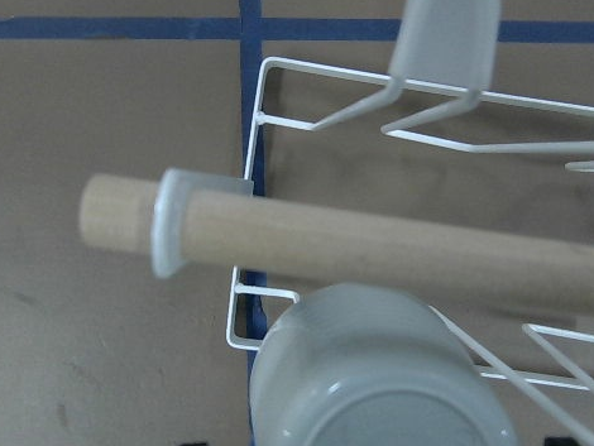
- Distance of the surface at (501, 215) from the lens?
- It's about 27.7 centimeters away.
- The surface at (119, 284) is how far from the camera?
- About 28.2 centimeters.
- Is the surface at (76, 416) more than 60 centimeters from where the picture was taken?
- no
